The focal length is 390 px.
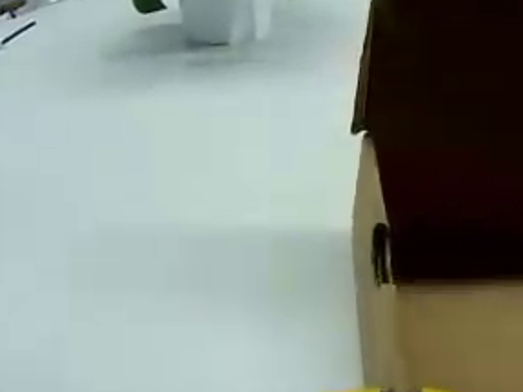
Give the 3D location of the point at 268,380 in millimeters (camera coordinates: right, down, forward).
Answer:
(-2, 99, 193)

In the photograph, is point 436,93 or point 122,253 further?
point 122,253

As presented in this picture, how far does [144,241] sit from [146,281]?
1.38 inches

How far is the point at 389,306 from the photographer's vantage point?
0.375 feet

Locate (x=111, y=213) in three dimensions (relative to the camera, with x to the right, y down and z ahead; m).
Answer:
(-0.126, 0.012, 0.300)

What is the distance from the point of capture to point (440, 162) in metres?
0.180

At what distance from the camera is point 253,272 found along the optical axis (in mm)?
245

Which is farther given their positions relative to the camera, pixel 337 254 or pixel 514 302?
pixel 337 254

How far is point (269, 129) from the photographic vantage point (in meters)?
0.358

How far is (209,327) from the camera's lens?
22.0cm

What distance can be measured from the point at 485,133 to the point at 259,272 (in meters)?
0.161

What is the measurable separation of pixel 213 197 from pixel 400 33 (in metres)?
0.188

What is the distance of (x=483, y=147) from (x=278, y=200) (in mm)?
157

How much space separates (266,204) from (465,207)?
0.147 metres

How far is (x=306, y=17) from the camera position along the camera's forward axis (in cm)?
59.8

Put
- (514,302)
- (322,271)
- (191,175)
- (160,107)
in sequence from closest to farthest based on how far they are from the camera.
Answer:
1. (514,302)
2. (322,271)
3. (191,175)
4. (160,107)

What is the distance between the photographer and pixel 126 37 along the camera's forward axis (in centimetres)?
60.6

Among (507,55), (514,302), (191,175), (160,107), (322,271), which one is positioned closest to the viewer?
(507,55)

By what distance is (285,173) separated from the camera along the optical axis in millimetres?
311

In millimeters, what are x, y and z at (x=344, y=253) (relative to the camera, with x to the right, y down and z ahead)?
(54, 38, 247)

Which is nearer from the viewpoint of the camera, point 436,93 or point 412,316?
point 436,93

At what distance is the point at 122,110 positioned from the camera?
0.418 meters
